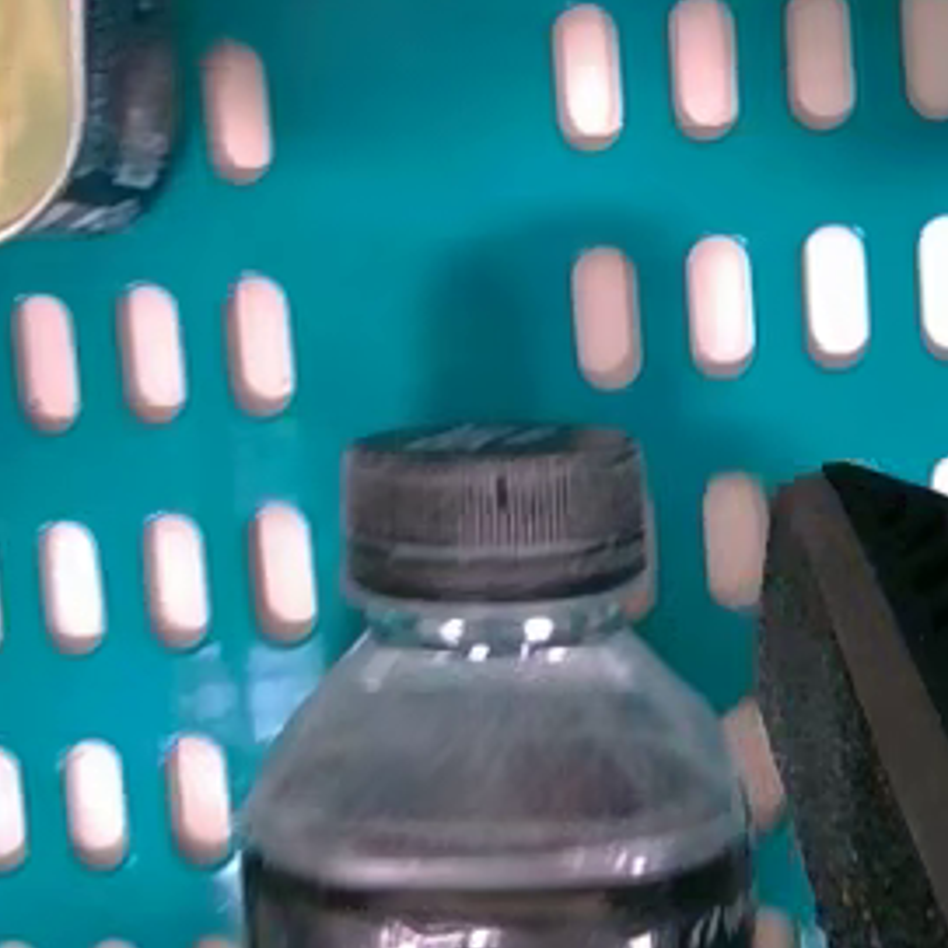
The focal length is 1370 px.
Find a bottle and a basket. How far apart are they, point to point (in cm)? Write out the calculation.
Bottle: pixel (494, 830), depth ≈ 15.8 cm
Basket: pixel (774, 194), depth ≈ 21.6 cm
Gap across the image ≈ 9.4 cm
Depth gap = 21.6 - 15.8 = 5.8 cm
Straight-line distance = √(gap across the image² + depth gap²) = √(9.4² + 5.8²) = 11.0 cm
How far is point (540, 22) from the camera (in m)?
0.22
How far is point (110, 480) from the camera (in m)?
0.23
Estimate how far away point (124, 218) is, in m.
0.21
